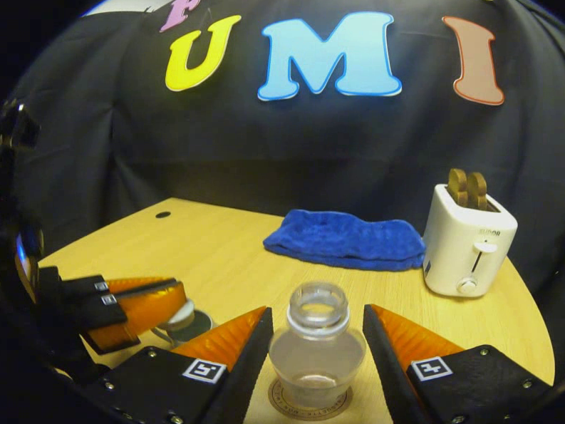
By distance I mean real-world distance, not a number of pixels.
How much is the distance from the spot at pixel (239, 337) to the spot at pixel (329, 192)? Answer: 43.5 centimeters
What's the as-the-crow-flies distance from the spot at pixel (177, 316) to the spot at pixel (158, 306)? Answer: 2.1 centimeters
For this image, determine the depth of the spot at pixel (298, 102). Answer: 45.0 centimeters
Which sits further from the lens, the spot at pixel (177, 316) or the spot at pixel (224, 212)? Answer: the spot at pixel (224, 212)
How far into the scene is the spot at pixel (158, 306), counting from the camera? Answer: 14.9 centimeters
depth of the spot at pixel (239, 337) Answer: 10.4 centimeters
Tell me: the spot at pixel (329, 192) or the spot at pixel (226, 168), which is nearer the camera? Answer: the spot at pixel (329, 192)
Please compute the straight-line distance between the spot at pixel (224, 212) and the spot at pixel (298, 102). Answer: 38.4 centimeters
